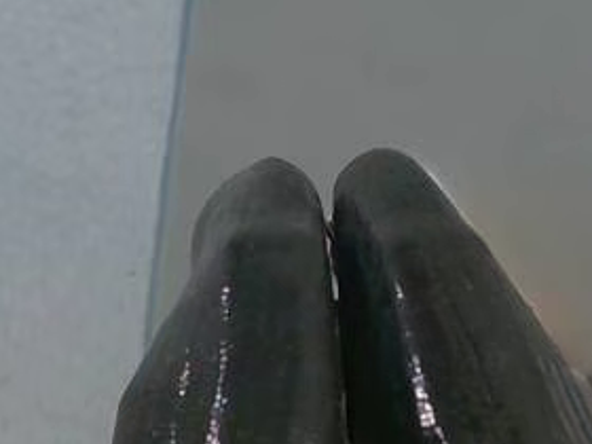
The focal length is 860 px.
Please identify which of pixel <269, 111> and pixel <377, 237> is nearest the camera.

pixel <377, 237>

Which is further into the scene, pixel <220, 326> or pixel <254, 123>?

pixel <254, 123>

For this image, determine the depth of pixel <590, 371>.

116mm

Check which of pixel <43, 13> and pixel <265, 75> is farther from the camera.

pixel <43, 13>

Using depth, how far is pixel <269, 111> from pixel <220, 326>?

95mm

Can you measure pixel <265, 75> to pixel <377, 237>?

89mm

